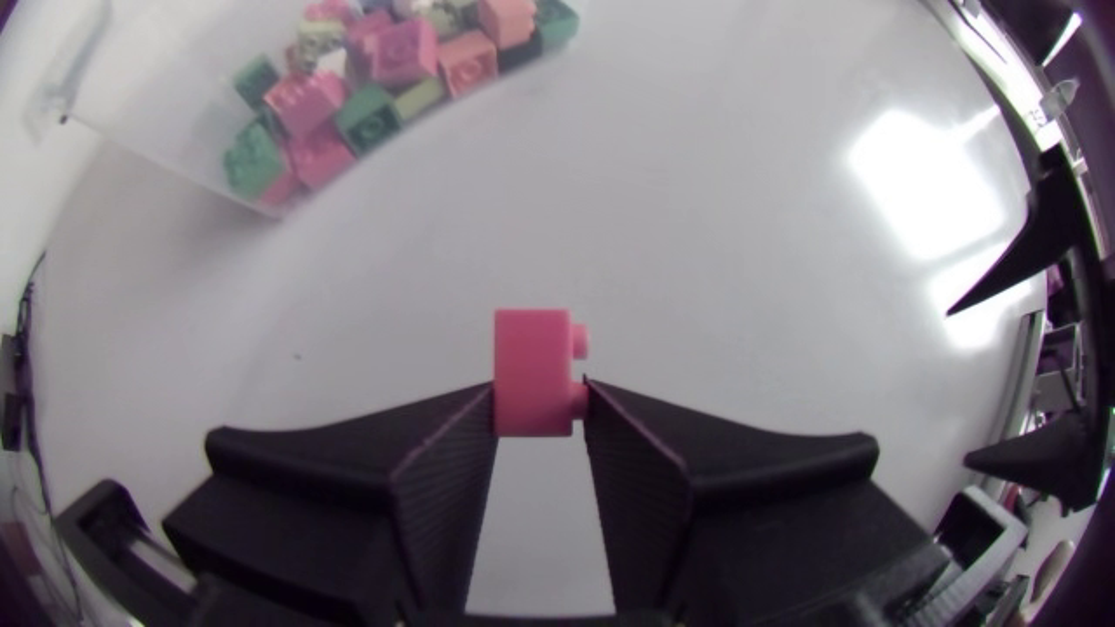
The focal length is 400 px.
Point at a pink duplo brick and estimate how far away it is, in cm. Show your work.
Position in the image: (532, 350)
Endpoints: (540, 309), (540, 436)
Span in the image = 436 - 309 = 127 px
Physical span ≈ 3.2 cm
Distance = focal length × physical span / span in the image = 400 × 3.2 / 127 = 10.1 cm
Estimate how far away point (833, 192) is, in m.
0.205
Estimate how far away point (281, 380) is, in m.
0.178
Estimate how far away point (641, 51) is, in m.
0.232
